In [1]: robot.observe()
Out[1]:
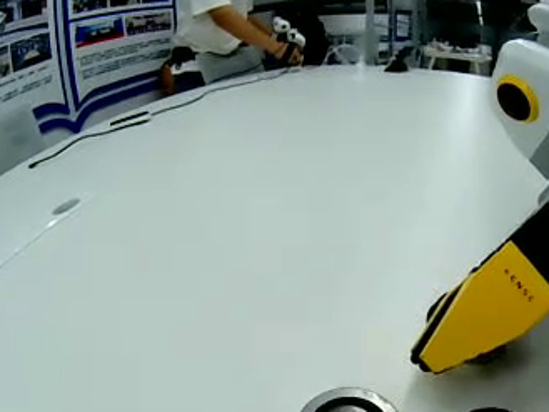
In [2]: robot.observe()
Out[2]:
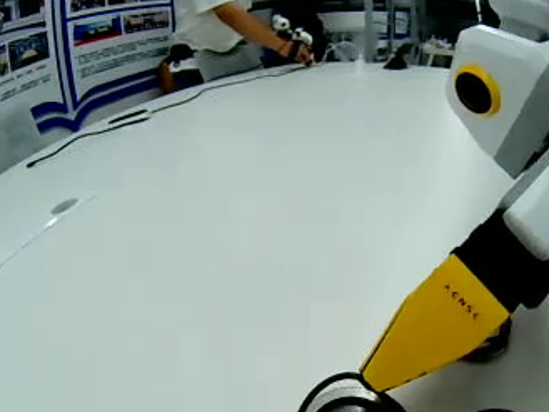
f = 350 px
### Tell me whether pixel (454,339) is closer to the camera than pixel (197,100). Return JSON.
{"estimate": true}

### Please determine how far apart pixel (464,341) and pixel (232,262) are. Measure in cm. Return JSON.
{"estimate_cm": 18.2}

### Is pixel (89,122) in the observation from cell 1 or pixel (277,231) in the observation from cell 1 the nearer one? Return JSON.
{"estimate": "pixel (277,231) in the observation from cell 1"}

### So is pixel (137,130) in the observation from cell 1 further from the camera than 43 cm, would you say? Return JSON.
{"estimate": true}

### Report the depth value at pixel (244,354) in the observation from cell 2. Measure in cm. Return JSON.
{"estimate_cm": 17.2}

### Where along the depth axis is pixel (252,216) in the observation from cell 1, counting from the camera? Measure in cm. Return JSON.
{"estimate_cm": 30.9}

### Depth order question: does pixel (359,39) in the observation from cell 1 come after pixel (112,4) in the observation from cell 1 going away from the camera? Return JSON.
{"estimate": true}

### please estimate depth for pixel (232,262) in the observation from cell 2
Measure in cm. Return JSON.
{"estimate_cm": 24.6}

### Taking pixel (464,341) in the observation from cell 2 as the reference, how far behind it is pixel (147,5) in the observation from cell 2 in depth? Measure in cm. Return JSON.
{"estimate_cm": 209.9}

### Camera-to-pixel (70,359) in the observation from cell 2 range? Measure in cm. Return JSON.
{"estimate_cm": 18.0}

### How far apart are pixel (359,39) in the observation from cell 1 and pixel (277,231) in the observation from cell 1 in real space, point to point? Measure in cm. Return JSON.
{"estimate_cm": 256.1}

